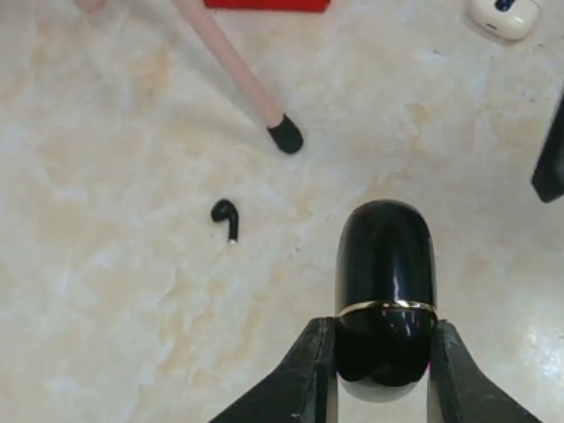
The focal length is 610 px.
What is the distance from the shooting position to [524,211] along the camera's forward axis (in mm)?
408

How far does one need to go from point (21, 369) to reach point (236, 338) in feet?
0.46

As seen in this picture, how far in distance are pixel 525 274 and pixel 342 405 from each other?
15.1cm

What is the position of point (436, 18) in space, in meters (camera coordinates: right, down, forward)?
(0.125, -0.155, 0.484)

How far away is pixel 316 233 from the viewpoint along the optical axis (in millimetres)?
423

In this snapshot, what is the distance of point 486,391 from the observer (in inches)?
3.60

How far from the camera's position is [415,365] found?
12.5 cm

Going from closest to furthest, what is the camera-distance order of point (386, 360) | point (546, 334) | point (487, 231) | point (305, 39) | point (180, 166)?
point (386, 360), point (546, 334), point (487, 231), point (180, 166), point (305, 39)

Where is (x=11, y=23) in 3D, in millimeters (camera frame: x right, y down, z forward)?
(-212, -149, 536)

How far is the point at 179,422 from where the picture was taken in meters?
0.39

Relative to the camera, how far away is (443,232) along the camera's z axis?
410mm

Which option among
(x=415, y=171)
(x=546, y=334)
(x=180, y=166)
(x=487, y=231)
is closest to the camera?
(x=546, y=334)

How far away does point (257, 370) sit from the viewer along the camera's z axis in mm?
391

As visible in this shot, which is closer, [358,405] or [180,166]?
[358,405]

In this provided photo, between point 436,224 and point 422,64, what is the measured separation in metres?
0.13

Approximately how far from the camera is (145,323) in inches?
16.34

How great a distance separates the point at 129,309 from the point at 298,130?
16.9cm

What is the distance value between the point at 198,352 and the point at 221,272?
0.06m

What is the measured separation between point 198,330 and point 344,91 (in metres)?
0.21

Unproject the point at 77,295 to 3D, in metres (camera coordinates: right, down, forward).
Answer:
(-0.135, 0.057, 0.430)

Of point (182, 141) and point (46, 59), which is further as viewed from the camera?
point (46, 59)

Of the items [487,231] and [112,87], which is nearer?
[487,231]

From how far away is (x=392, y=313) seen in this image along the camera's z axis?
0.405 feet
